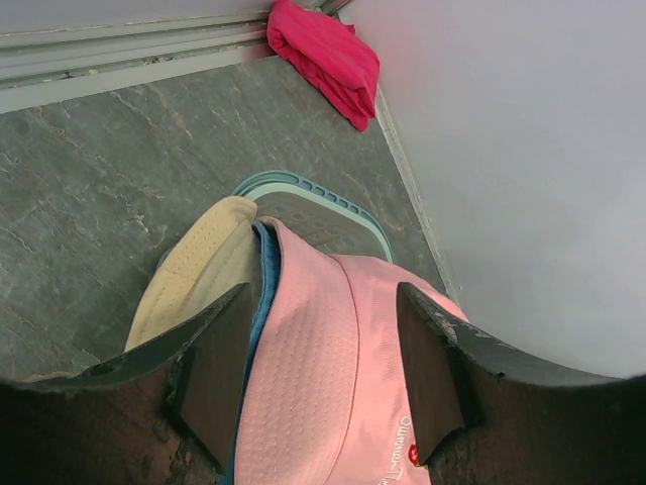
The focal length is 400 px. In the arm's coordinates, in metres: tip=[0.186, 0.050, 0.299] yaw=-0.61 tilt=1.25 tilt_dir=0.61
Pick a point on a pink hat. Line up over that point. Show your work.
Pink hat: at (326, 416)
Spot straight below the gripper: (89, 315)
Offset right in the image ≈ 0.038 m
Offset up in the image ≈ -0.054 m
Image right, in the arm's axes = (cos(yaw), sin(yaw)) = (cos(-0.61), sin(-0.61)) = (0.820, -0.573)
Image up, in the arm's axes = (-sin(yaw), cos(yaw)) = (0.573, 0.820)
Move = offset right × image right + offset up × image up = 0.038 × (0.820, -0.573) + (-0.054) × (0.573, 0.820) = (0.000, -0.066) m
Target = tip + move = (0.186, 0.050) + (0.000, -0.066) = (0.186, -0.016) m
Length of the move = √(0.000² + (-0.066)²) = 0.066 m
Lined up to begin with (within 0.02 m)? 0.066 ≥ 0.02, so no
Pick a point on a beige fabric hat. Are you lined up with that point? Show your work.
Beige fabric hat: at (216, 257)
Spot straight below the gripper: (89, 315)
Offset right in the image ≈ -0.002 m
Offset up in the image ≈ 0.024 m
Image right, in the arm's axes = (cos(yaw), sin(yaw)) = (cos(-0.61), sin(-0.61)) = (0.820, -0.573)
Image up, in the arm's axes = (-sin(yaw), cos(yaw)) = (0.573, 0.820)
Move = offset right × image right + offset up × image up = -0.002 × (0.820, -0.573) + 0.024 × (0.573, 0.820) = (0.012, 0.021) m
Target = tip + move = (0.186, 0.050) + (0.012, 0.021) = (0.198, 0.071) m
Length of the move = √(0.012² + 0.021²) = 0.024 m
Lined up (within 0.02 m)? 0.024 ≥ 0.02, so no
